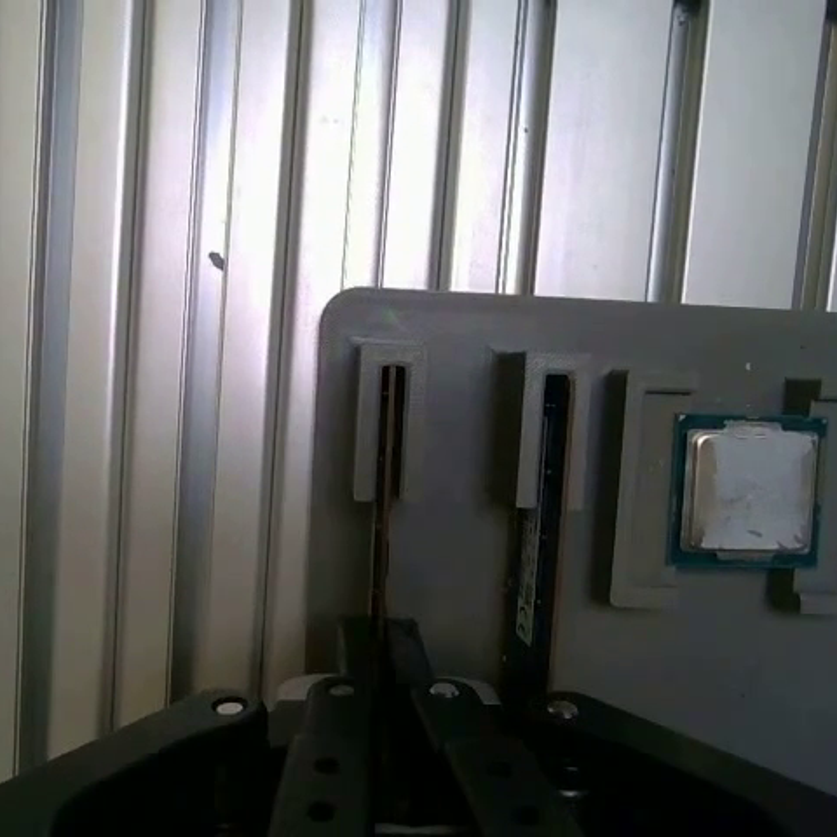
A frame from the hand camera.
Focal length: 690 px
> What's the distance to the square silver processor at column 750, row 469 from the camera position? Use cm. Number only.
16.1
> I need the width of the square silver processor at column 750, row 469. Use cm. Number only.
3.2
